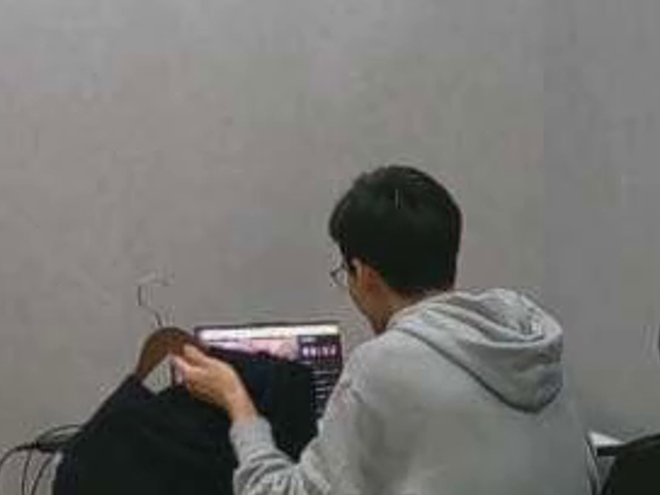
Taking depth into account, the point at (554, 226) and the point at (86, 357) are 1.2 m apart.
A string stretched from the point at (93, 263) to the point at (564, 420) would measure 1.2 m.
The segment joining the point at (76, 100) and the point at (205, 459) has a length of 1.1 m.
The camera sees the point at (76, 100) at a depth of 2.2 m.
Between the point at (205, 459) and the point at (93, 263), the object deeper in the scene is the point at (93, 263).
